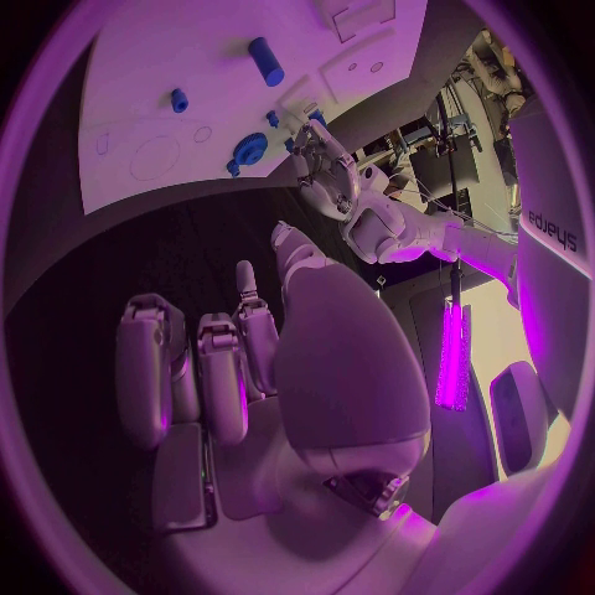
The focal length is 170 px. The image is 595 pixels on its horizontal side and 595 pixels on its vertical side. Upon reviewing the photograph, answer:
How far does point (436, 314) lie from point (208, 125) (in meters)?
2.349

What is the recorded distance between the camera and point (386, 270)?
8.208 feet

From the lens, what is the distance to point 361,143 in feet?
1.629

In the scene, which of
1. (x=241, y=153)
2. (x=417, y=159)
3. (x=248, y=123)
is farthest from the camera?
(x=417, y=159)

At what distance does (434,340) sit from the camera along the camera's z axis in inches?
55.72

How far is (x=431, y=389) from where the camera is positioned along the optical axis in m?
1.153

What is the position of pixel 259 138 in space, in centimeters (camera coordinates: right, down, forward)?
(-5.3, -20.2, 21.8)

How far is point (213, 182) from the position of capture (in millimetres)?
284

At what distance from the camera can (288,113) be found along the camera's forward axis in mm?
203

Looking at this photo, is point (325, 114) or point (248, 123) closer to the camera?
point (248, 123)

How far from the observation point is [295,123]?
9.38 inches

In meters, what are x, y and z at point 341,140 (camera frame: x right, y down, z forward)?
(0.147, -0.379, 0.411)

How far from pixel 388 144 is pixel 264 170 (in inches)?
63.84

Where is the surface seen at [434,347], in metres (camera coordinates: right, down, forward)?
(1.507, 0.437, 1.372)

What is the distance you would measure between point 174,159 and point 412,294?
264.3 centimetres

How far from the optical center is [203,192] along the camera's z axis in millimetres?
293

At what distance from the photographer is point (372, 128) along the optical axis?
15.52 inches

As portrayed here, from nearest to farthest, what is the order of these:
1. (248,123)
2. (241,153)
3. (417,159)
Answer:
(248,123)
(241,153)
(417,159)

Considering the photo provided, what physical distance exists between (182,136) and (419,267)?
2.918m

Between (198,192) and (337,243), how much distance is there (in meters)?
2.253

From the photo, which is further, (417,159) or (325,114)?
(417,159)

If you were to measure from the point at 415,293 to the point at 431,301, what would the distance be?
299 mm

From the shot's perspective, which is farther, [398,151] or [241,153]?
[398,151]
